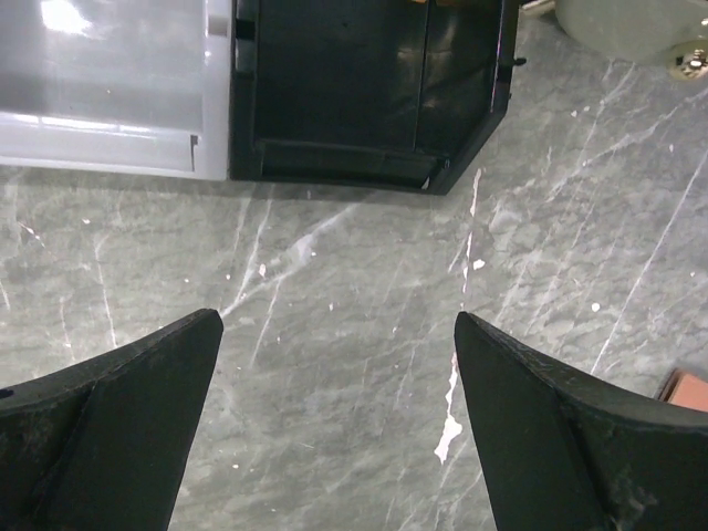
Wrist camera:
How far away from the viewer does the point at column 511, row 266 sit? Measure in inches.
12.0 in
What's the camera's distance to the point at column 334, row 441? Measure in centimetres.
29.4 cm
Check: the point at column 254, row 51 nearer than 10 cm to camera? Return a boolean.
False
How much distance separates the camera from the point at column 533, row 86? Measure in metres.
0.281 m
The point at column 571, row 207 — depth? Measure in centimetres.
30.8 cm
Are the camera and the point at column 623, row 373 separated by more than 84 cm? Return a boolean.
False
